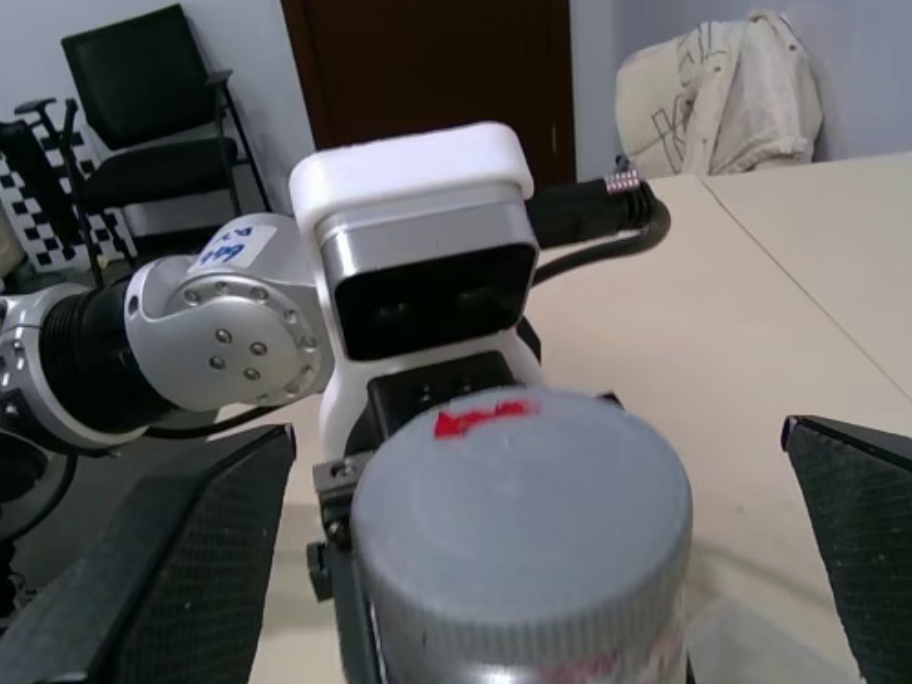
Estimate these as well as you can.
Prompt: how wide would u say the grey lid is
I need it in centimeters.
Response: ~4.2 centimetres.

